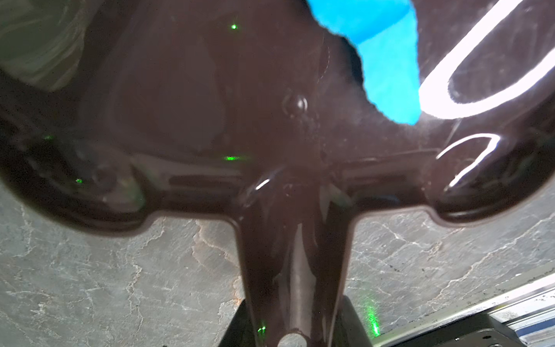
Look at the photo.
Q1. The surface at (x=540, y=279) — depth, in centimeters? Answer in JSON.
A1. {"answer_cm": 15.3}

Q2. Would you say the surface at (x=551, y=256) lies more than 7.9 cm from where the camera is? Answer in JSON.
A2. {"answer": true}

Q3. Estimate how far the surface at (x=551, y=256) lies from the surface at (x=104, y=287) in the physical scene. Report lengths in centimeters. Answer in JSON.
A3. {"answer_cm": 27.3}

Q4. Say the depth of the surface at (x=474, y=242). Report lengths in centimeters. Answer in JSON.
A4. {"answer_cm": 13.4}

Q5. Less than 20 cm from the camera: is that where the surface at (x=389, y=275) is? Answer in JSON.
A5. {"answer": true}

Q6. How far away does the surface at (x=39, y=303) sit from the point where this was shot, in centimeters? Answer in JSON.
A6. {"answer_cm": 19.7}

